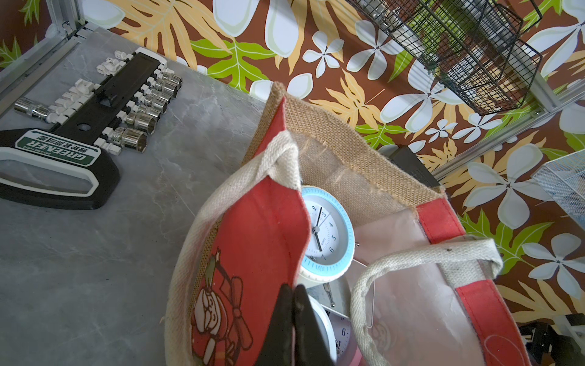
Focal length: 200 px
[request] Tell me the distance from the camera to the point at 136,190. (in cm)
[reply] 28.6 cm
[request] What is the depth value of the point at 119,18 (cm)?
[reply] 41.6 cm
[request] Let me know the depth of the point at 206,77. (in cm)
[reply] 47.8 cm
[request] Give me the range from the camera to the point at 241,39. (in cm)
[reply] 46.1 cm
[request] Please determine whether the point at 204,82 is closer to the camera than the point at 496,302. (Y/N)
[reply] N
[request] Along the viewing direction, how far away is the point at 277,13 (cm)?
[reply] 42.7 cm
